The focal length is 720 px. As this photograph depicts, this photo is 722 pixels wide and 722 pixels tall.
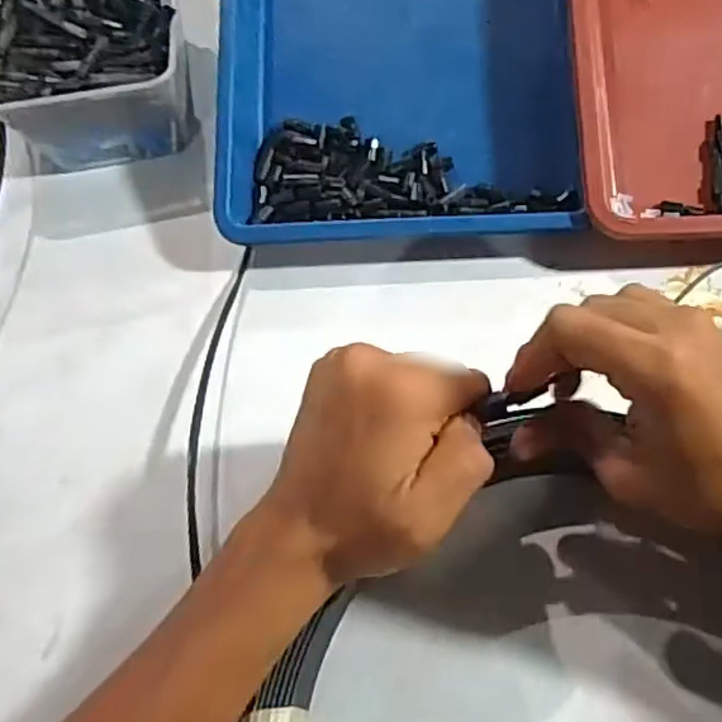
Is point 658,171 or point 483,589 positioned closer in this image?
point 483,589

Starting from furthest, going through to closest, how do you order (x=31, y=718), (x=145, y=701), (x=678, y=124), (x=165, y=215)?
(x=165, y=215)
(x=678, y=124)
(x=31, y=718)
(x=145, y=701)

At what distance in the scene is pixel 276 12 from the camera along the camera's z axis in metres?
0.50

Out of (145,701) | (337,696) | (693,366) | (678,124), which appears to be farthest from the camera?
(678,124)

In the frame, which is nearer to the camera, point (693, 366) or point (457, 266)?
point (693, 366)

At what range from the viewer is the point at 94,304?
0.49m

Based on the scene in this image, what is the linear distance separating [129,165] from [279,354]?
0.19 metres

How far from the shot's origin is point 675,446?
0.25 m

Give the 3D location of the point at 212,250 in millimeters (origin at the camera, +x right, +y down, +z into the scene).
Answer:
(-89, -75, 499)

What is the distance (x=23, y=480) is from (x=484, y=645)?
0.840ft

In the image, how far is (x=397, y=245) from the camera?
46.4cm

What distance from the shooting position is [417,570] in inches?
14.43

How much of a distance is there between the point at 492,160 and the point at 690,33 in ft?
0.57

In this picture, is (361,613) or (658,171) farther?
(658,171)

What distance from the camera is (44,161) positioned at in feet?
1.82

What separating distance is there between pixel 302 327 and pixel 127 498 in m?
0.13

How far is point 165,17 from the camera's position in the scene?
49.8 centimetres

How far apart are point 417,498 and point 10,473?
256 mm

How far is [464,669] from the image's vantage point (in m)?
0.34

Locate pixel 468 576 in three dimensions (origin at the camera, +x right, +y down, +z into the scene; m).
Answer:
(0.056, 0.105, 0.362)

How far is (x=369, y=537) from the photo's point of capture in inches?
11.15

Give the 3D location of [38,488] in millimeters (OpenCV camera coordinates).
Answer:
(-157, 62, 434)

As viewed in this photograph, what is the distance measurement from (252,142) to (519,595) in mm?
324
